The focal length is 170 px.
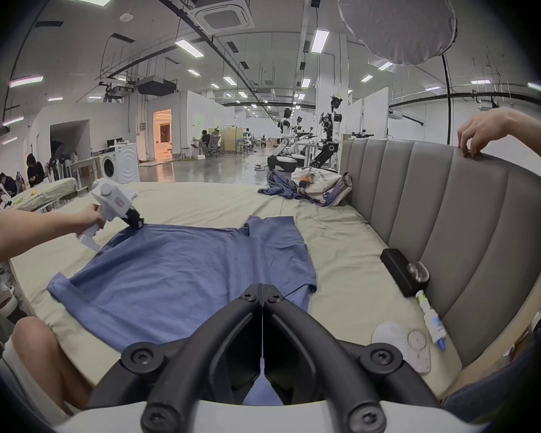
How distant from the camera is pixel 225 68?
5268mm

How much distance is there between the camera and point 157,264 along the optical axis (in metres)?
0.365

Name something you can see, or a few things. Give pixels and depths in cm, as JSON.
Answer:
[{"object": "shirt", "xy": [175, 274], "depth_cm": 34.5}]

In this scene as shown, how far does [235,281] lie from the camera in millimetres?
351

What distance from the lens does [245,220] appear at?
627 millimetres

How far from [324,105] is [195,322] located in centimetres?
640.9

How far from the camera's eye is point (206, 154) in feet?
20.908

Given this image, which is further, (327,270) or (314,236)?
(314,236)

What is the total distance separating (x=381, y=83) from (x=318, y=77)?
11.143ft

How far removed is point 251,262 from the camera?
0.409 metres

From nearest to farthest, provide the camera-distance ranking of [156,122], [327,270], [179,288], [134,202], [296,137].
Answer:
[179,288]
[327,270]
[134,202]
[296,137]
[156,122]

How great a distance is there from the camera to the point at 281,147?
13.085ft

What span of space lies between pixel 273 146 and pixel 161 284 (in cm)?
736.3

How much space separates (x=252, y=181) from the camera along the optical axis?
3288 millimetres

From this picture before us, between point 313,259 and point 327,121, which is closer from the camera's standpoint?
point 313,259

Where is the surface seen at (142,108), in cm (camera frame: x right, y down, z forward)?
(-561.2, -481.9, 528.0)

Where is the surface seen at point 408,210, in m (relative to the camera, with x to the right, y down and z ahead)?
(0.408, -0.016, 0.407)

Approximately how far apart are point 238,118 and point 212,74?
2.403m
